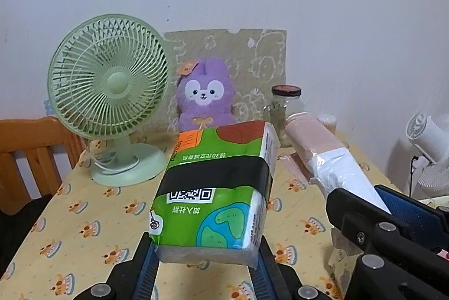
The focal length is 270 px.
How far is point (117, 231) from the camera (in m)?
0.409
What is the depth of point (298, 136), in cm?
15.3
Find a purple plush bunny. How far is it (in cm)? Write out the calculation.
Location: (204, 91)
Edge pixels: (177, 97), (234, 89)
Size in the image = √((234 - 177)² + (97 - 89)²) = 58 px
Physical size ≈ 14.0 cm
Depth = focal length × physical size / size in the image = 270 × 14.0 / 58 = 65.2 cm
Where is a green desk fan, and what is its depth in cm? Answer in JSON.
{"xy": [108, 70], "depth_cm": 38.3}
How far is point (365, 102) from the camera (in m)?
0.708
